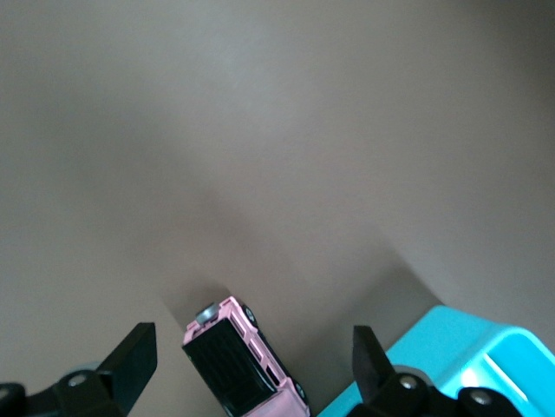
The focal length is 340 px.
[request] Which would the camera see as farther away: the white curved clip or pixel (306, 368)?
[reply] Not visible.
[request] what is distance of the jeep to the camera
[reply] 263 mm.
